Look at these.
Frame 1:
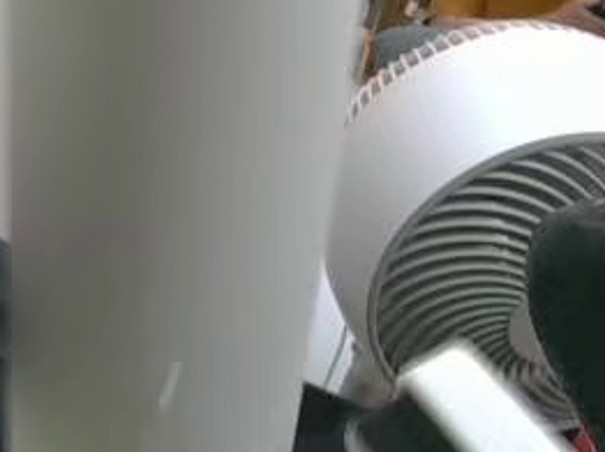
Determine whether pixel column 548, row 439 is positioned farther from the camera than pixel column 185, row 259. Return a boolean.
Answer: true
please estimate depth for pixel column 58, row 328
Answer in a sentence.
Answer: Looking through the camera, pixel column 58, row 328 is about 8.6 centimeters away.
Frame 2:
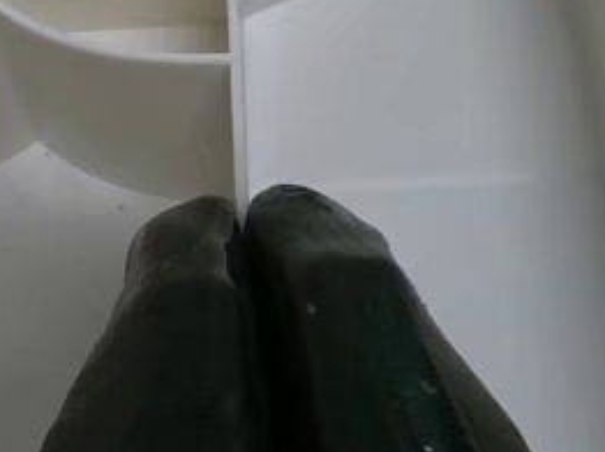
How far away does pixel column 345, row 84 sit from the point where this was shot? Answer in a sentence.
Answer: Along the camera's viewing axis, pixel column 345, row 84 is 14.8 centimeters out.
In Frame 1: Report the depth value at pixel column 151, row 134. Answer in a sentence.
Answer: The depth of pixel column 151, row 134 is 7.6 centimeters.
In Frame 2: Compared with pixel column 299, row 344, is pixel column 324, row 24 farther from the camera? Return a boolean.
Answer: true
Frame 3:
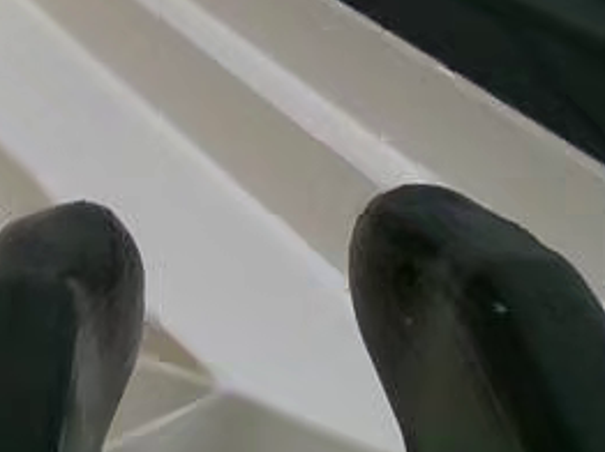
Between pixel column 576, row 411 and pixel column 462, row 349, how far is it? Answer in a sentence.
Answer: The estimated distance from pixel column 576, row 411 to pixel column 462, row 349 is 1.2 centimeters.
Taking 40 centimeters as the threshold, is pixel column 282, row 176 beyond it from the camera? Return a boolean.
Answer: false
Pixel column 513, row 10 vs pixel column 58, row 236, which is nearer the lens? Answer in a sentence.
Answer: Between pixel column 513, row 10 and pixel column 58, row 236, the one closer to the camera is pixel column 58, row 236.
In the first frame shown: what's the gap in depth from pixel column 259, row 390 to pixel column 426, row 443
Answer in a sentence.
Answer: Subtracting the depth of pixel column 259, row 390 from that of pixel column 426, row 443 gives 6.3 centimeters.
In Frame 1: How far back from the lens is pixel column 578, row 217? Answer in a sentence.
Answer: Pixel column 578, row 217 sits 10.0 centimeters from the camera.
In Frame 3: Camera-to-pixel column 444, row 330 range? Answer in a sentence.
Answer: By my estimate, pixel column 444, row 330 is 8.1 centimeters from the camera.
